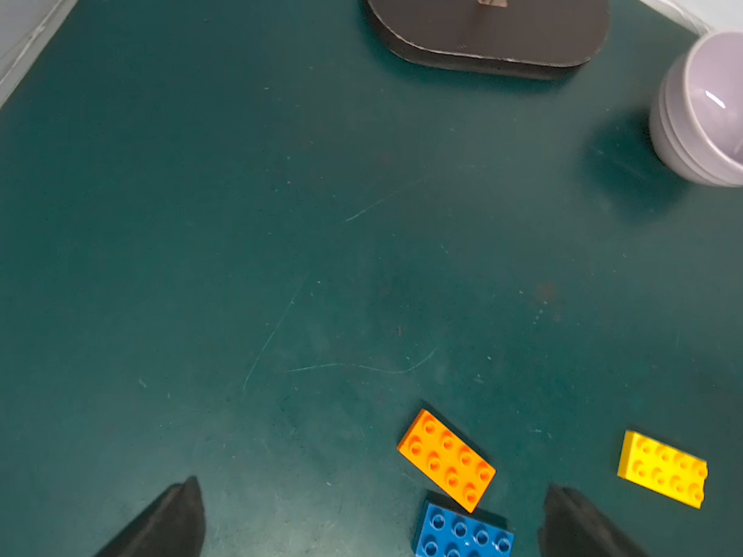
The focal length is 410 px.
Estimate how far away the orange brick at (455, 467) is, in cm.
28.0
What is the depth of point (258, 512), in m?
0.27
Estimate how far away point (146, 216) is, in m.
0.29
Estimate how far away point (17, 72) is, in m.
0.30
